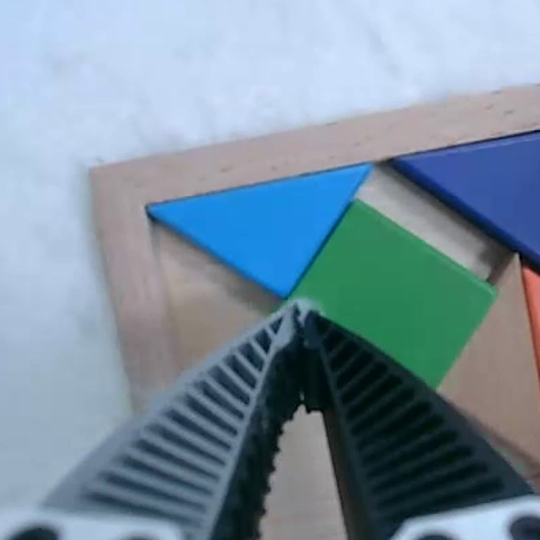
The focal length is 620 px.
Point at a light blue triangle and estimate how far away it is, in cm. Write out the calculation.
Position in the image: (262, 225)
Opposite edges: (258, 183), (278, 295)
Span in pixels = √((278 − 258)² + (295 − 183)²) = 114 px
True span ≈ 2.4 cm
Distance from the camera = focal length × true span / span in pixels = 620 × 2.4 / 114 = 13.1 cm
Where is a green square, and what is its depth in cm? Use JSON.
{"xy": [399, 289], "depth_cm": 12.9}
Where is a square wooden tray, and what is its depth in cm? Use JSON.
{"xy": [119, 287], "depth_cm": 13.0}
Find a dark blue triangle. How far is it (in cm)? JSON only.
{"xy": [536, 198], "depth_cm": 13.4}
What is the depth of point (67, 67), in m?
0.135
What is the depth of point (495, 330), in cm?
13.5
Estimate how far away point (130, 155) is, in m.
0.135
